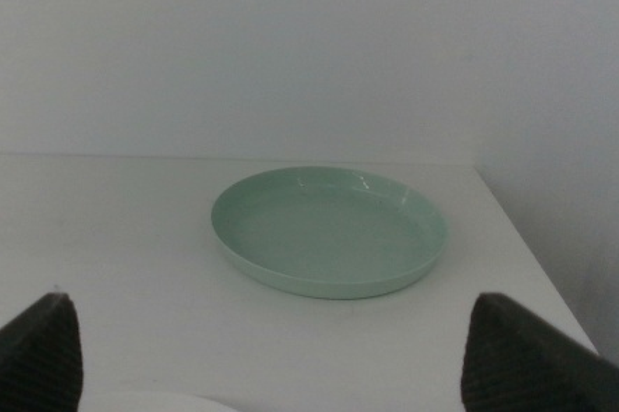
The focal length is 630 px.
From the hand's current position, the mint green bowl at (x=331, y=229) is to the right.
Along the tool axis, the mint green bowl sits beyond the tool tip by 36.6 cm.
